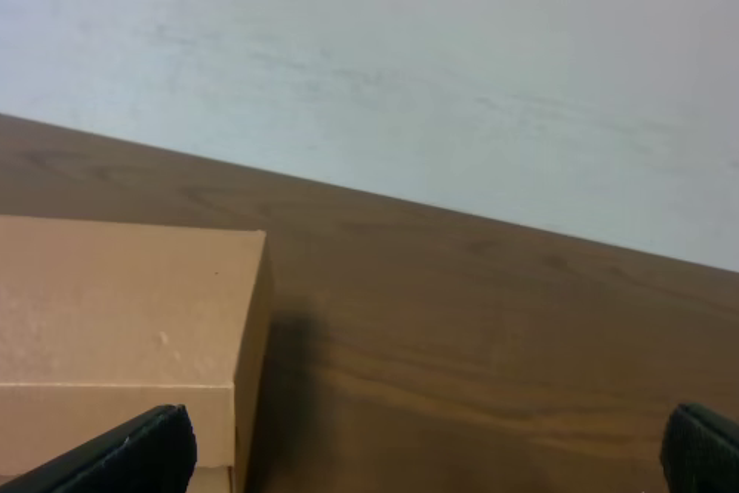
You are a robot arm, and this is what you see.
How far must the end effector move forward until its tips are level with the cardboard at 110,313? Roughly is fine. 11 centimetres.
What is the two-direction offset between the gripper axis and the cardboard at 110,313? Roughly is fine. 14 centimetres left, 3 centimetres down.
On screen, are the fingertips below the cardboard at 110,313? Yes.
